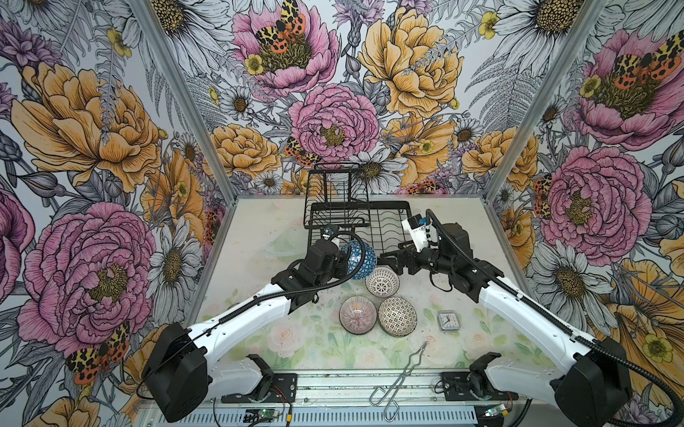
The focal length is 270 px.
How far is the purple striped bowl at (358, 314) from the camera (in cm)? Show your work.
Physical size ≈ 11.6 cm
Opposite edges: (341, 306), (375, 323)
Size in the image = √((375 − 341)² + (323 − 306)²) = 38 px
Depth = focal length × physical size / size in the image = 270 × 11.6 / 38 = 82.4 cm
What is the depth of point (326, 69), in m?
0.867
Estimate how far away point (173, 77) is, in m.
0.842
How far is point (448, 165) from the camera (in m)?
1.157
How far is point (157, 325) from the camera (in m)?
0.799
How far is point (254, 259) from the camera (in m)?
1.036
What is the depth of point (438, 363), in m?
0.803
